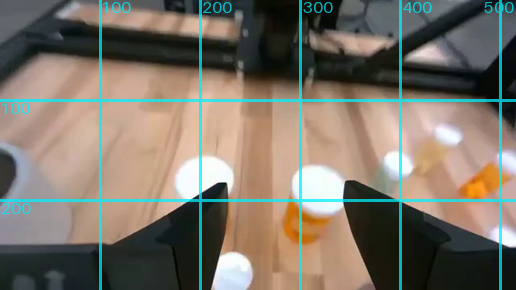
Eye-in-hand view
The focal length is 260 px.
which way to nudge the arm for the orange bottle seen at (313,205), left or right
That's right.
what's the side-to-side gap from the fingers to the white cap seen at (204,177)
About 53 mm to the left.
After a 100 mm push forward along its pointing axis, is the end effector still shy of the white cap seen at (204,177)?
no
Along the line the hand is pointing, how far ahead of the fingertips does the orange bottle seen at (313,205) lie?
About 71 mm along the axis.
